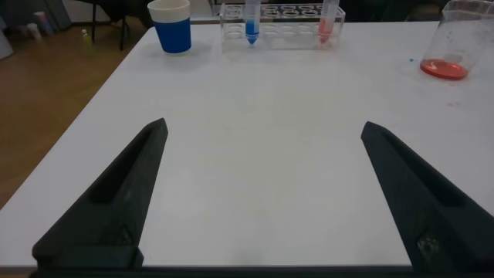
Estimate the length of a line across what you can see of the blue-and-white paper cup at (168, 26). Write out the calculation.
Actual span ≈ 6.3 cm
Edge pixels: (155, 27), (189, 25)
Span in the image = √((189 - 155)² + (27 - 25)²) = 34 px
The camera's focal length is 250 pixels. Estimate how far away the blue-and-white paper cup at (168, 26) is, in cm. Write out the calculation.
Depth = focal length × actual span / span in the image = 250 × 6.3 / 34 = 46.3 cm
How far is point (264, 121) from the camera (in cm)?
34.8
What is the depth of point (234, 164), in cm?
29.2
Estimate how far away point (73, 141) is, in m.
0.32
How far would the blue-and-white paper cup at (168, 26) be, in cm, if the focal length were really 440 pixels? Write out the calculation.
Depth = focal length × actual span / span in the image = 440 × 6.3 / 34 = 81.5 cm
